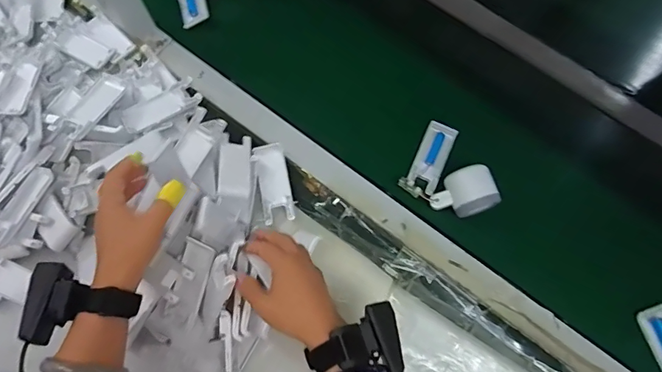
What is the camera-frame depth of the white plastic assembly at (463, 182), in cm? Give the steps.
Edge pixels: (415, 154), (501, 201)
Real size across the line of sight ≈ 13.1 cm
Size in the image = sqrt((501 - 415)^2 + (201 - 154)^2) = 98 px
Focal length ≈ 440 px
Distance = focal length * real size / size in the image = 440 * 13.1 / 98 = 58.8 cm
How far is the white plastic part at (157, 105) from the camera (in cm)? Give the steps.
Edge pixels: (127, 130), (198, 93)
Real size across the line of sight ≈ 10.8 cm
Size in the image = sqrt((198 - 127)^2 + (130 - 93)^2) = 80 px
Distance = focal length * real size / size in the image = 440 * 10.8 / 80 = 59.4 cm
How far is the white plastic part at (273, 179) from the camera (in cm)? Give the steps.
Edge pixels: (273, 142), (288, 220)
Real size across the line of sight ≈ 10.3 cm
Size in the image = sqrt((288 - 273)^2 + (220 - 142)^2) = 79 px
Distance = focal length * real size / size in the image = 440 * 10.3 / 79 = 57.4 cm
